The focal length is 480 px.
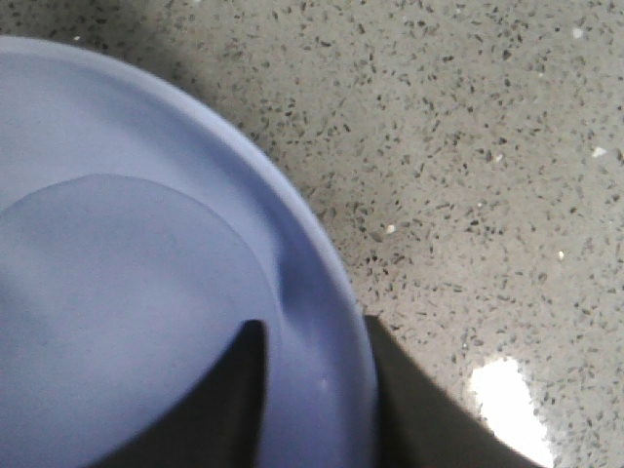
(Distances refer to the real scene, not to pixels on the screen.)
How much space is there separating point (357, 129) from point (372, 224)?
0.109 ft

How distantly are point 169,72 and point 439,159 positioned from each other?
0.097 metres

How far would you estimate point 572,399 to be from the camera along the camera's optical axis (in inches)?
6.55

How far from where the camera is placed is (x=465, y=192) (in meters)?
0.165

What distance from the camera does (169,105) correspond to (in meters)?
0.115

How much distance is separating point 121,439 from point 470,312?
0.123 metres

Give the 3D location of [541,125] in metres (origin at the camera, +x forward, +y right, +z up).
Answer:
(0.165, 0.077, 0.034)

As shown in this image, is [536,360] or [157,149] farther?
[536,360]

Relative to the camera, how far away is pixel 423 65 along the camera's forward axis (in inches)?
6.46

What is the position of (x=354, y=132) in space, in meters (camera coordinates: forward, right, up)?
(0.164, 0.013, 0.032)

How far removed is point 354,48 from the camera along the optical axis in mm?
163

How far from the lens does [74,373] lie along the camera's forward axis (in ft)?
0.511

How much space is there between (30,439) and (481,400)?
0.148 meters

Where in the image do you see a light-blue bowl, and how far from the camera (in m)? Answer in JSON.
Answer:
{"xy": [118, 274], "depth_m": 0.154}

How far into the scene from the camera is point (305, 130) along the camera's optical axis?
0.164 metres

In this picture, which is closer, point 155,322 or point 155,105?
point 155,105

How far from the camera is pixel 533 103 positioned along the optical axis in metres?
0.165

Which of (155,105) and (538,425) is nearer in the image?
(155,105)
